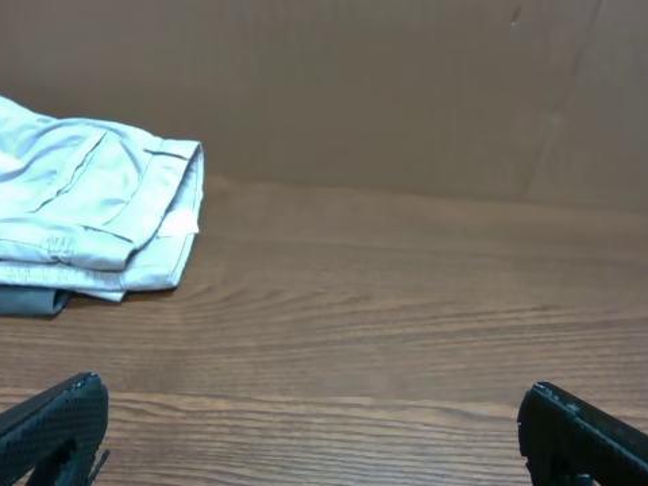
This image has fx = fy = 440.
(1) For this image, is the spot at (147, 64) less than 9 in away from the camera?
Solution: No
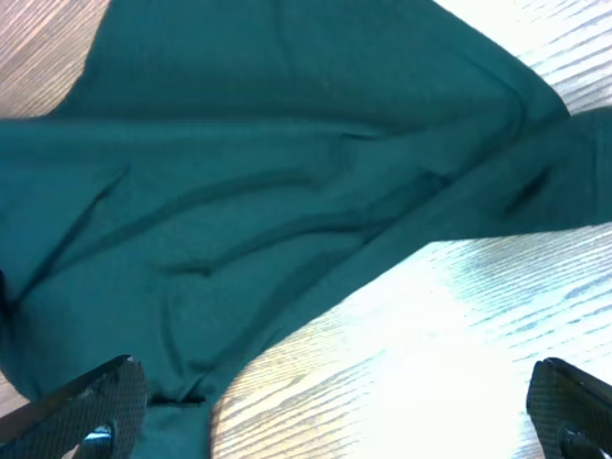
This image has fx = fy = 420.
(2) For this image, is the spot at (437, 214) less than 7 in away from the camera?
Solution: No
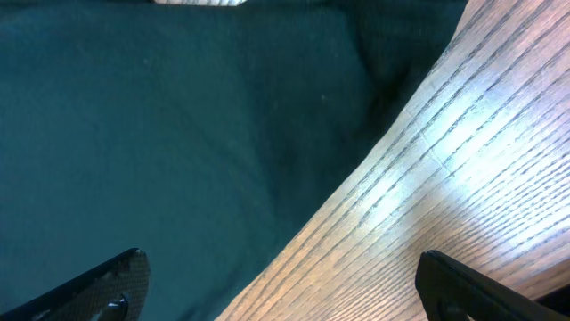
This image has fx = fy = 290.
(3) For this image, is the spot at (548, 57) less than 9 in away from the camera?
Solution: Yes
